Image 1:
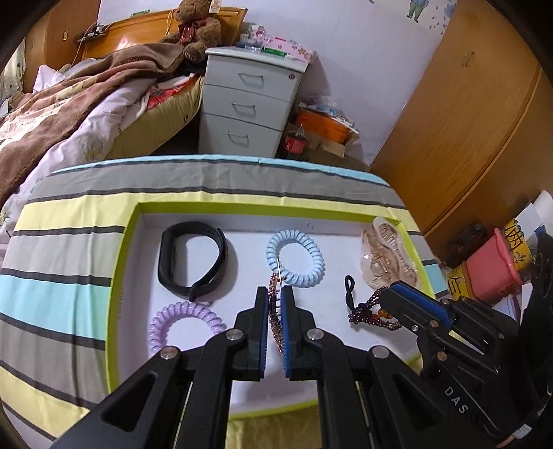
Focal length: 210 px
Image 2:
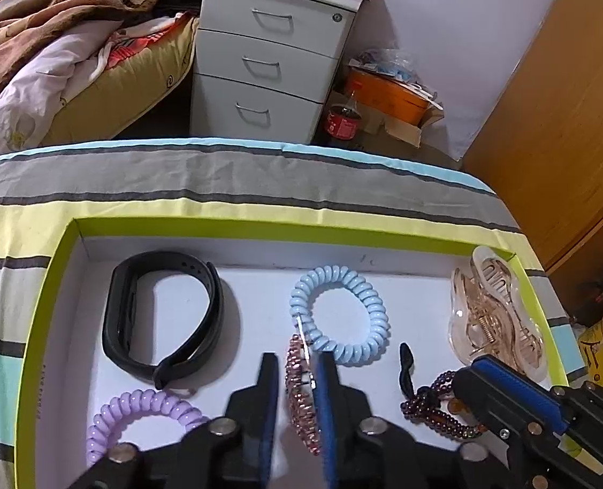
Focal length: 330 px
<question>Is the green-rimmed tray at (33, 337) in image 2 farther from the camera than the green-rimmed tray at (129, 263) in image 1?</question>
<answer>no</answer>
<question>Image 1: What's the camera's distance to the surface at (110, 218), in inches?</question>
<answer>6.3 inches</answer>
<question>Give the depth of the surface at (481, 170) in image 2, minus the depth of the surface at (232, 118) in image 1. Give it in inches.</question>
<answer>10.5 inches</answer>
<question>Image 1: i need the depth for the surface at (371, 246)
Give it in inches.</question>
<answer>7.6 inches</answer>
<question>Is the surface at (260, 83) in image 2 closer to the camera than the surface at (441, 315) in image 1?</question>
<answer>no</answer>
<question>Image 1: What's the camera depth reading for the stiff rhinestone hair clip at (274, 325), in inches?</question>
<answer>5.2 inches</answer>
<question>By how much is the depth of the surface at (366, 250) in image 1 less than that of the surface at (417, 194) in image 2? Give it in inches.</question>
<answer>2.6 inches</answer>
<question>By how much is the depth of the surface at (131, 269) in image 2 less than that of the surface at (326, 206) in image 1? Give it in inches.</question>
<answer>4.4 inches</answer>
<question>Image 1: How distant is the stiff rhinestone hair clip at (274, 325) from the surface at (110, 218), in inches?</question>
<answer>7.0 inches</answer>
